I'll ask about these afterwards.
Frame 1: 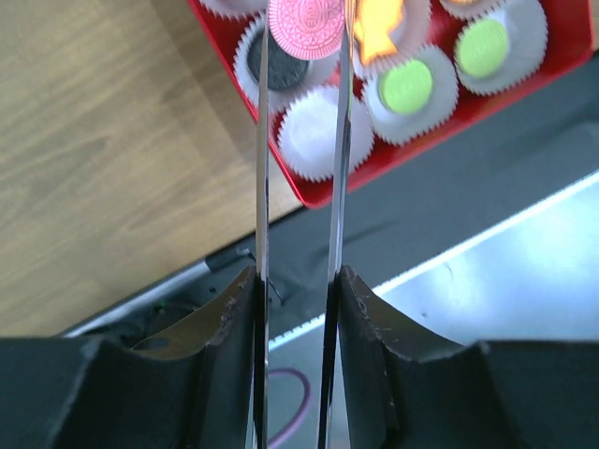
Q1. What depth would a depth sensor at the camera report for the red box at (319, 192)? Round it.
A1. 0.29 metres

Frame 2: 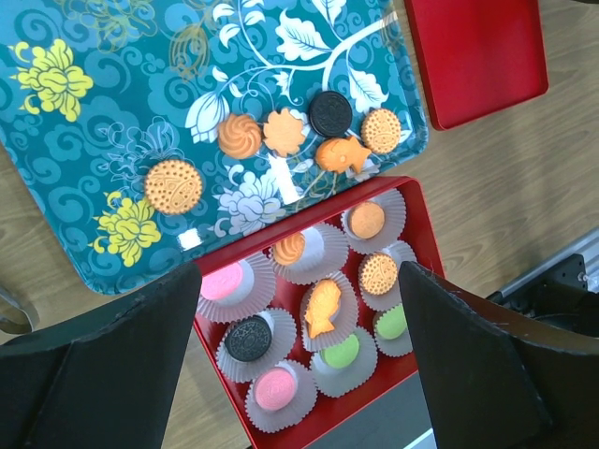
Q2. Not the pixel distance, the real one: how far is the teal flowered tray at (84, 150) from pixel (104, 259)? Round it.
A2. 0.09 metres

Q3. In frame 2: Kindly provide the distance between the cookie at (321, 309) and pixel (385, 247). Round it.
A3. 0.10 metres

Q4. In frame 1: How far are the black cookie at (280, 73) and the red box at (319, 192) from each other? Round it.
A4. 0.10 metres

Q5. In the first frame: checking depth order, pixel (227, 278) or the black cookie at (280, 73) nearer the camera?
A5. the black cookie at (280, 73)

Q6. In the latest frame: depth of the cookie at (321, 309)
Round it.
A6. 0.38 metres

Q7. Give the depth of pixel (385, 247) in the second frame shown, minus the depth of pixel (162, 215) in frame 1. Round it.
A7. 0.07 metres

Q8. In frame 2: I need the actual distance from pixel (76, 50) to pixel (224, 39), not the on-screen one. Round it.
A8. 0.12 metres

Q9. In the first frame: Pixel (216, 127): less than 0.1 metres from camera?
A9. no

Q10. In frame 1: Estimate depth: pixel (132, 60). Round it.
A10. 0.27 metres

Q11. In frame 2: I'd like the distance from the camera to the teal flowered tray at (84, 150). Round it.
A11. 0.30 metres

